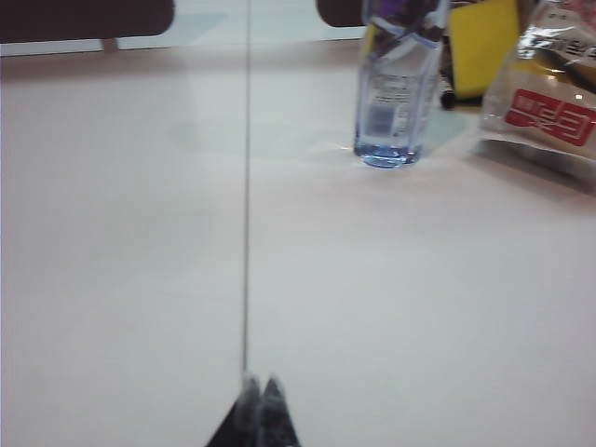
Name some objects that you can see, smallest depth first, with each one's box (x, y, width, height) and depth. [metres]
- clear plastic bottle: [355, 0, 95, 169]; 0.305 m
- plastic snack bag: [481, 0, 115, 183]; 0.337 m
- yellow box: [449, 0, 70, 99]; 0.456 m

